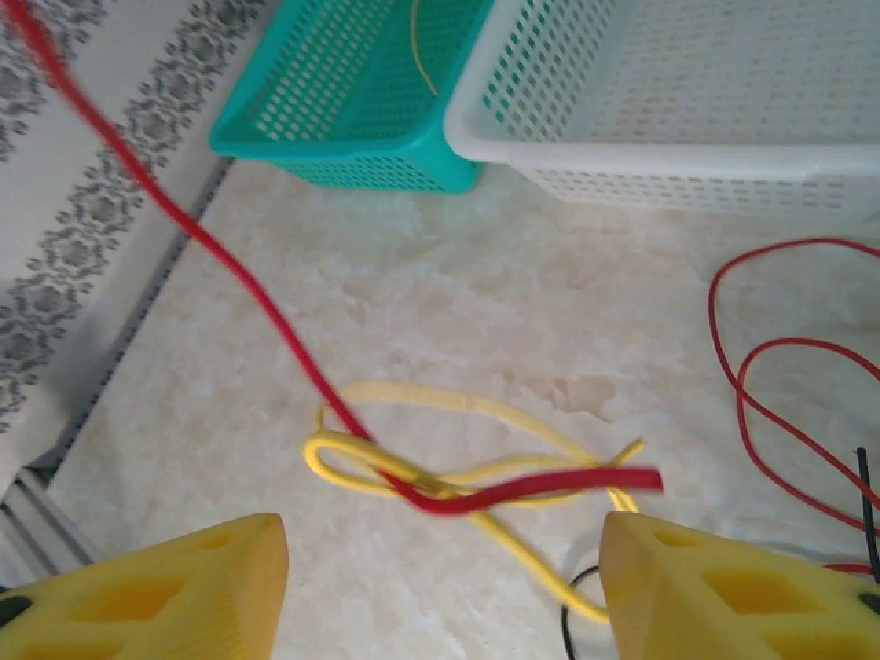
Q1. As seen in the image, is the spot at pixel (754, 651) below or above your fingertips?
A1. below

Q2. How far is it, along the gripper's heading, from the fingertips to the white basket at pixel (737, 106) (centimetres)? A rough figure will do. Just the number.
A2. 31

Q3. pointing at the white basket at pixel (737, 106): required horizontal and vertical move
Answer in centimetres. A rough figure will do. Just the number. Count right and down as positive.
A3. [20, -6]

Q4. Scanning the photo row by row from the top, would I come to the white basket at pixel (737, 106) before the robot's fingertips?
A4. yes

